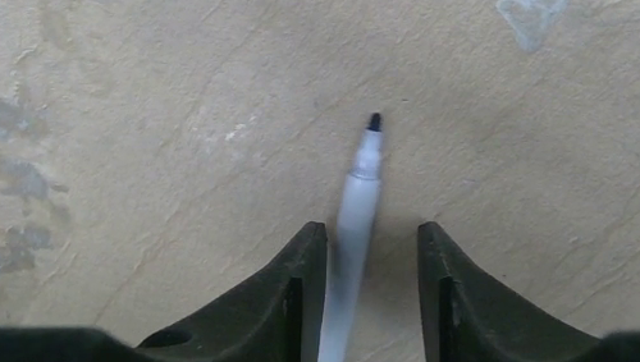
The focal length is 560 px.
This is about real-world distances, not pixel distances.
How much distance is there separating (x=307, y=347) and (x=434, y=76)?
0.075 metres

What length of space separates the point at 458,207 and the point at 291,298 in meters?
0.066

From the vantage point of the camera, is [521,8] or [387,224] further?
[387,224]

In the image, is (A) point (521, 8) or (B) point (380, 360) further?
(B) point (380, 360)

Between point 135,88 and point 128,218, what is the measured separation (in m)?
0.039

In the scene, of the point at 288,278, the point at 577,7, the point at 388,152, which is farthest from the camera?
the point at 388,152

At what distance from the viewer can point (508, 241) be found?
144 mm

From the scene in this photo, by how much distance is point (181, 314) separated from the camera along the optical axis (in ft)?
0.582

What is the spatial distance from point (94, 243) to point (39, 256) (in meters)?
0.021

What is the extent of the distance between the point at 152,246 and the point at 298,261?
0.252 feet

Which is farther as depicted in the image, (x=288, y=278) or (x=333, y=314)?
(x=333, y=314)

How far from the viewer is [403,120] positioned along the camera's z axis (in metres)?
0.143

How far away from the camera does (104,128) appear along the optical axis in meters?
0.167

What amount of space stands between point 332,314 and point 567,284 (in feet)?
0.218

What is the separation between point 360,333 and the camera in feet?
0.536

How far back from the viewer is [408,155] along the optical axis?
5.72 inches

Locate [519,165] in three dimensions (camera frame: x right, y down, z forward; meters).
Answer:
(0.052, -0.004, 0.138)

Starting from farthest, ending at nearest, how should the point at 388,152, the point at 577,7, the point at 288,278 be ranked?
the point at 388,152 > the point at 577,7 > the point at 288,278

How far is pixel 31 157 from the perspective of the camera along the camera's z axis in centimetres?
17.6

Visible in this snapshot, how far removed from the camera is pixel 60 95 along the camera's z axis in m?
0.168

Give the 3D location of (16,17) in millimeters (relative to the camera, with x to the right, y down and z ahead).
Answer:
(-86, -46, 165)

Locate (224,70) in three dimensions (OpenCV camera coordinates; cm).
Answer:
(-2.5, -3.0, 15.3)

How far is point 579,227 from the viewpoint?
138mm
